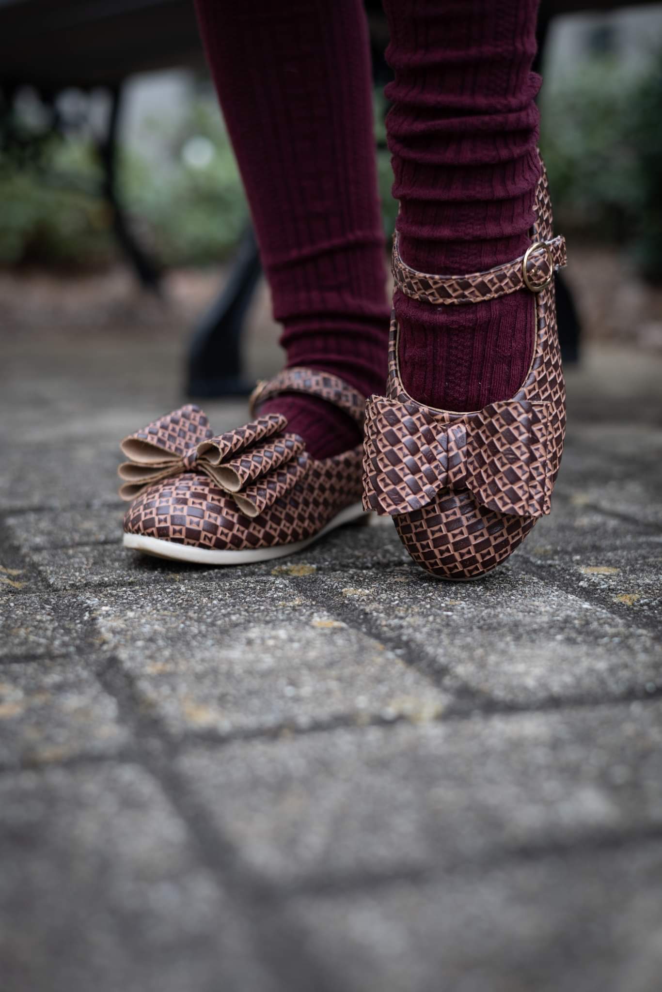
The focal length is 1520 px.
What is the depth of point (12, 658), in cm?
51.3
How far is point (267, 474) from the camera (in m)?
0.632
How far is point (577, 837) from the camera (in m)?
0.418
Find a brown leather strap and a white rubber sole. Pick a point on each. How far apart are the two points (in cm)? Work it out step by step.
Brown leather strap: pixel (482, 281), depth ≈ 57.5 cm
White rubber sole: pixel (229, 554), depth ≈ 61.7 cm
Gap across the image ≈ 14.4 cm
Depth gap = 61.7 - 57.5 = 4.2 cm
Distance = √(gap across the image² + depth gap²) = √(14.4² + 4.2²) = 15.0 cm
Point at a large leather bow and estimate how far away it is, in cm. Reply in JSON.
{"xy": [217, 457], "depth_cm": 62.3}
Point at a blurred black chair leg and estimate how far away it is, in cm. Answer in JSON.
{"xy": [115, 204], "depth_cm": 206.0}
